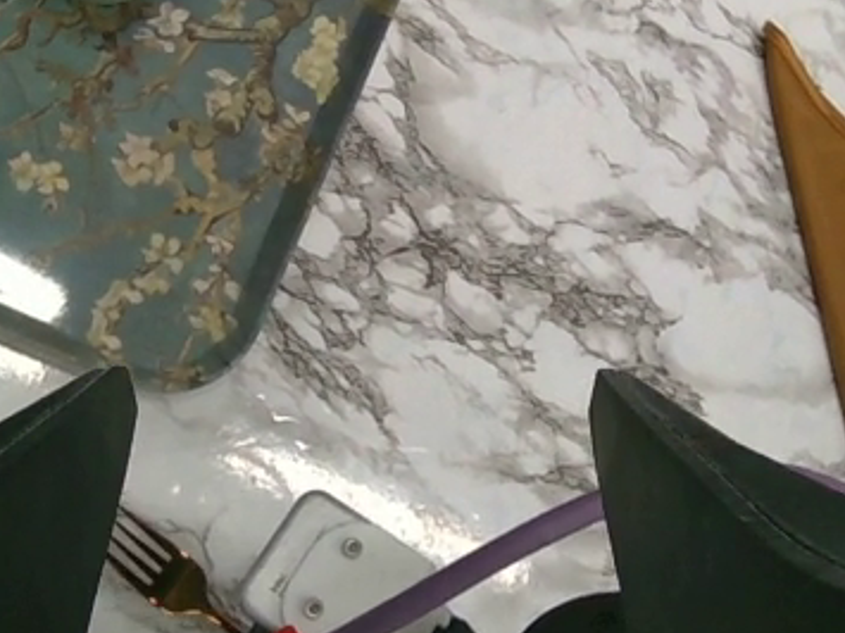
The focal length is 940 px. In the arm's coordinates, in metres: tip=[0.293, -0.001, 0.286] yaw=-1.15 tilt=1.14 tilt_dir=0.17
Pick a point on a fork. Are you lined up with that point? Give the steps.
Fork: at (146, 560)
Spot straight below the gripper: (79, 440)
Offset right in the picture ≈ 0.029 m
Offset up in the picture ≈ -0.049 m
Picture right, in the arm's axes = (cos(yaw), sin(yaw)) = (cos(-1.15), sin(-1.15)) = (0.408, -0.913)
Picture up, in the arm's axes = (-sin(yaw), cos(yaw)) = (0.913, 0.408)
Move = offset right × picture right + offset up × picture up = 0.029 × (0.408, -0.913) + (-0.049) × (0.913, 0.408) = (-0.033, -0.046) m
Target = tip + move = (0.293, -0.001) + (-0.033, -0.046) = (0.260, -0.047) m
Distance to move = √((-0.033)² + (-0.046)²) = 0.057 m
Lined up (within 0.02 m)? 0.057 ≥ 0.02, so no
